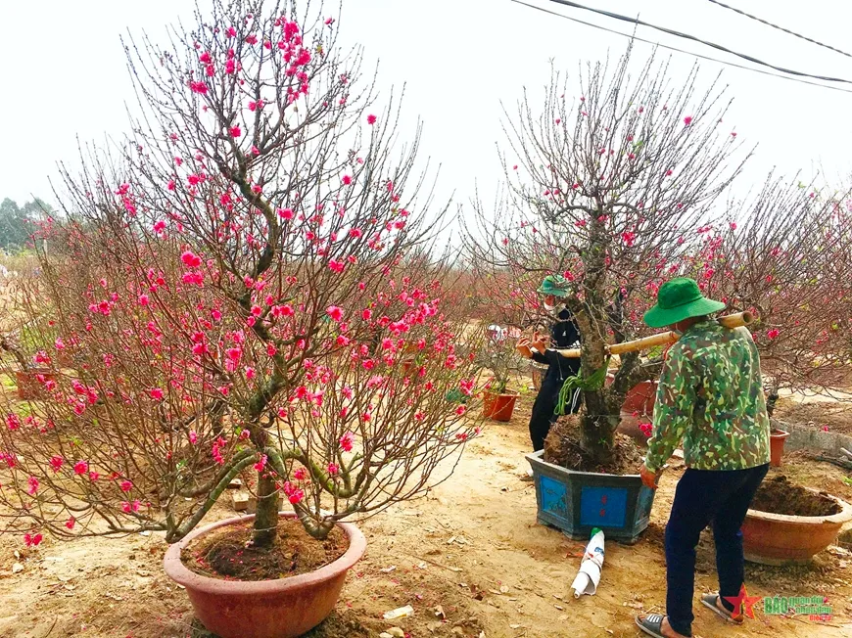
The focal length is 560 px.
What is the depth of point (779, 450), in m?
5.688
